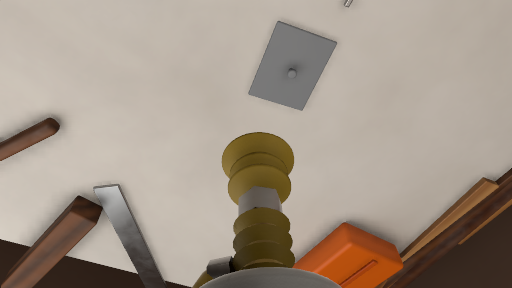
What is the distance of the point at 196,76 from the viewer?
618 millimetres

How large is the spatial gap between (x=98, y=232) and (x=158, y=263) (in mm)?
175

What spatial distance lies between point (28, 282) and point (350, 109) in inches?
33.36

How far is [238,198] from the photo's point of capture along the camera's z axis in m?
0.11

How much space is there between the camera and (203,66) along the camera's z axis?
0.61 metres

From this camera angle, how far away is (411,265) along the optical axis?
37.57 inches

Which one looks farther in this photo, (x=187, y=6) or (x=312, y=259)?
(x=312, y=259)

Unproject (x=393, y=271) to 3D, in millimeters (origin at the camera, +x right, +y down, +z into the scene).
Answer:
(331, 307, 872)

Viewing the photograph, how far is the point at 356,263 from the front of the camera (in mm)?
846

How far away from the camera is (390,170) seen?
0.77m

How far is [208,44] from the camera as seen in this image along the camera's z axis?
1.918 feet

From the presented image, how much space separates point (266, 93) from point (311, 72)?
3.35 inches

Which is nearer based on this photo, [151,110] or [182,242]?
[151,110]

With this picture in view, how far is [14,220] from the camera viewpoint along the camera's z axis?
2.664 feet

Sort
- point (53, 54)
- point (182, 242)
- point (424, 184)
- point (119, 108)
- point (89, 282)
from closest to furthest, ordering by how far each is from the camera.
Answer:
point (53, 54) → point (119, 108) → point (424, 184) → point (182, 242) → point (89, 282)

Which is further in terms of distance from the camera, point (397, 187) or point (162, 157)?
point (397, 187)

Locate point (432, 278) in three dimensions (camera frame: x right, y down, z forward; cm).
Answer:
(56.2, 42.9, 115.5)

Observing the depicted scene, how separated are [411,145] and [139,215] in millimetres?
604

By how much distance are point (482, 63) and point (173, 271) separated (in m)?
0.84

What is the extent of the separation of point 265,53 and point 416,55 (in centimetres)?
25.6

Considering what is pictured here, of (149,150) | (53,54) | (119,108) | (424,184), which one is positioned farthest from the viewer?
(424,184)

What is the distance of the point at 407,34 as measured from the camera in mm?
589

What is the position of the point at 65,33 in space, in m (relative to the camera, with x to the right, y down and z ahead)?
(-0.297, -0.172, 0.564)
